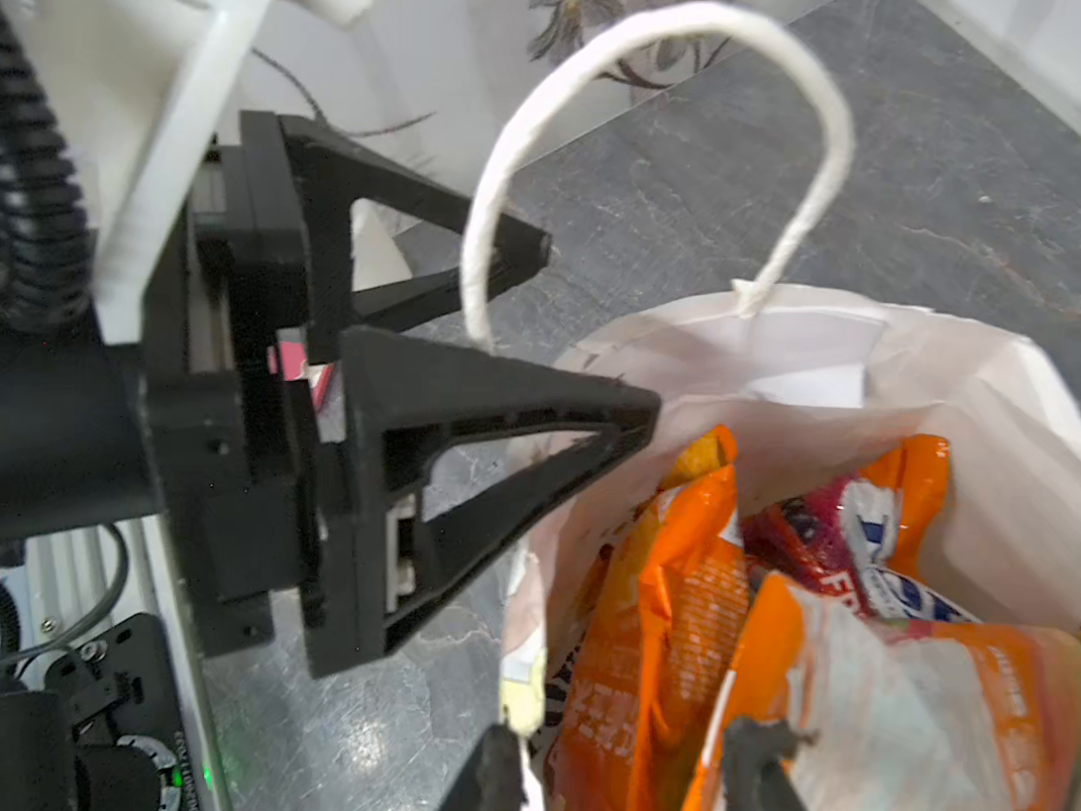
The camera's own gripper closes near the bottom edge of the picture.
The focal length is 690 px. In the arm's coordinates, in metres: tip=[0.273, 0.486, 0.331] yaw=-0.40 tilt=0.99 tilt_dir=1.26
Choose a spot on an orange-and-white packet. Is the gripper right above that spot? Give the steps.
Orange-and-white packet: at (910, 737)
Going straight down, the gripper lands at: (656, 773)
Offset right in the picture ≈ 0.061 m
Offset up in the picture ≈ 0.007 m
Picture right, in the arm's axes = (cos(yaw), sin(yaw)) = (cos(-0.40), sin(-0.40)) = (0.921, -0.389)
Picture up, in the arm's axes = (-sin(yaw), cos(yaw)) = (0.389, 0.921)
Move = offset right · picture right + offset up · picture up = 0.061 · (0.921, -0.389) + 0.007 · (0.389, 0.921) = (0.059, -0.017) m
Target = tip + move = (0.273, 0.486) + (0.059, -0.017) = (0.332, 0.469) m
Length of the move = √(0.059² + (-0.017)²) = 0.061 m
Lined up (within 0.02 m)? 0.061 ≥ 0.02, so no
